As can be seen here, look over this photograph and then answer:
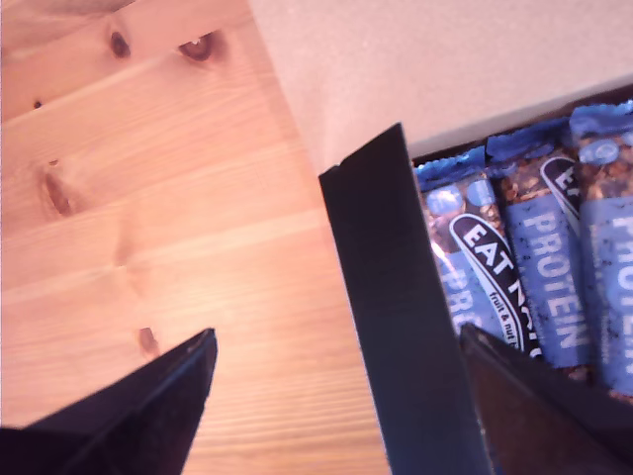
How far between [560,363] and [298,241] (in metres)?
0.162

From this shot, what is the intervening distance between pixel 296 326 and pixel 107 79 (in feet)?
0.795

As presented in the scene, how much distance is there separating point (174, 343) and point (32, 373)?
141 mm

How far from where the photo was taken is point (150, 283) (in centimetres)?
32.1

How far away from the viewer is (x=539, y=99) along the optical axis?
0.514 feet

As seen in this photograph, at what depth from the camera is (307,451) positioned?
10.67 inches

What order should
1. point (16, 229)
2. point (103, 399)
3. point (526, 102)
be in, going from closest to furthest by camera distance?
point (103, 399) → point (526, 102) → point (16, 229)

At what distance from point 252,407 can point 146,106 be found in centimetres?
22.6

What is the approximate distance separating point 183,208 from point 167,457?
0.233 metres

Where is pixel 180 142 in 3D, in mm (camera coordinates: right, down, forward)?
(-101, -71, 318)

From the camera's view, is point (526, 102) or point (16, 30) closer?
point (526, 102)

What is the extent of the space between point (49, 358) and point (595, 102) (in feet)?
1.281

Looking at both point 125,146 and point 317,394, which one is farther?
point 125,146

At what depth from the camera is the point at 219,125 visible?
0.307m

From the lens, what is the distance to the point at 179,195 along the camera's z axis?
316mm

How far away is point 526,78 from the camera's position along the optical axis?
15.4 centimetres

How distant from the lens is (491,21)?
0.155m

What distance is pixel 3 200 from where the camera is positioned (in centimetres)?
38.4

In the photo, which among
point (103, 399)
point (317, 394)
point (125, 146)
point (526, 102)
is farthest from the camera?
point (125, 146)

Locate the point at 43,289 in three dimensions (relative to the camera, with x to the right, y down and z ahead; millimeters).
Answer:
(-224, 37, 359)

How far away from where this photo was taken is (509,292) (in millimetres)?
170

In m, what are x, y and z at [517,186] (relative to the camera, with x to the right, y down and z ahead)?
(0.074, -0.022, 0.172)

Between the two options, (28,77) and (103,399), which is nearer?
(103,399)
